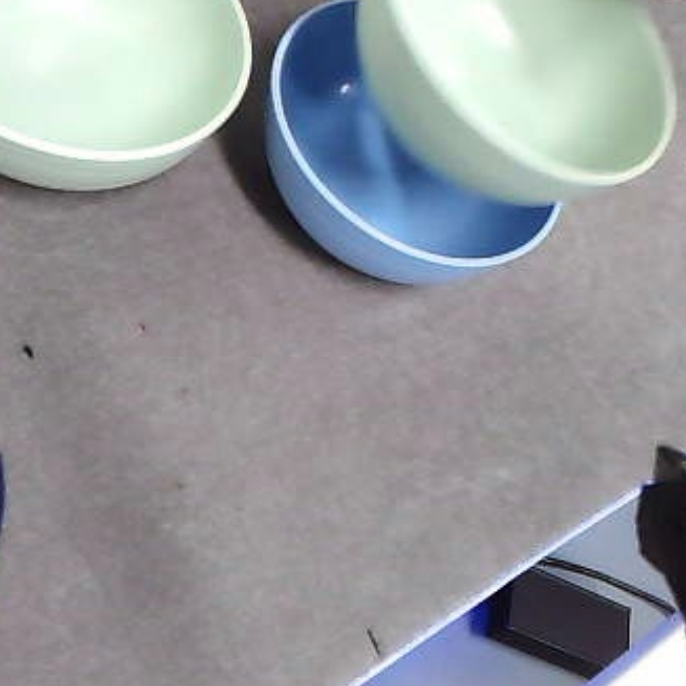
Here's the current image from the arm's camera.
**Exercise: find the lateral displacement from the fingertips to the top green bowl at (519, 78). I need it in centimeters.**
8.6cm right.

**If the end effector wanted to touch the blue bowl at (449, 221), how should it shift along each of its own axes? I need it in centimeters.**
5.6cm right / 5.1cm down / 30.4cm forward.

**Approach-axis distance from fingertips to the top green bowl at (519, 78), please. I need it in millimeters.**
320mm.

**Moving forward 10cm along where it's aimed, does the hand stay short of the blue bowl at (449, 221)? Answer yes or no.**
Yes.

